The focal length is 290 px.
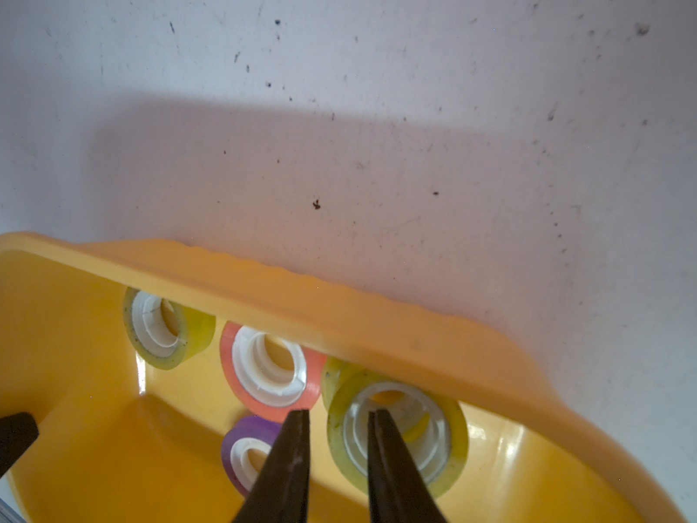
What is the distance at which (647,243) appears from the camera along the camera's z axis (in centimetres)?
9.5

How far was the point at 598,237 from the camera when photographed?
99 mm

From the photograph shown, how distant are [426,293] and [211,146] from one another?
0.120 m

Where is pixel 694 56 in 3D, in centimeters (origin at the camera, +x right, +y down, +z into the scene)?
(9.9, -5.5, 8.4)

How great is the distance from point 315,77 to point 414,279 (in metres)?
0.087

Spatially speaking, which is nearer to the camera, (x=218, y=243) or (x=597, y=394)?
(x=597, y=394)

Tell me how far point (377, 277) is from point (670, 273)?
0.097 metres

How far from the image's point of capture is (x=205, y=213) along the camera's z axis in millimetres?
152

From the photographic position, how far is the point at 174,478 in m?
0.187

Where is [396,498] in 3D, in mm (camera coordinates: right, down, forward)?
(10, 47, 63)

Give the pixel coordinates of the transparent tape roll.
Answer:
(455, 448)

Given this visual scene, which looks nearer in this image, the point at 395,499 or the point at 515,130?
the point at 395,499

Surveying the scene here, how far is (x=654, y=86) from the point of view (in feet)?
0.288

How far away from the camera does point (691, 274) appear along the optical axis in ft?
0.306

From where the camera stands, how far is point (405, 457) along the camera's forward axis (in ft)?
0.238

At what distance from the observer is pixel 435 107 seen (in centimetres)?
10.8

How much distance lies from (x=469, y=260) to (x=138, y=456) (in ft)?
0.776

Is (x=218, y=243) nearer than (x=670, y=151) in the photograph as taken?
No
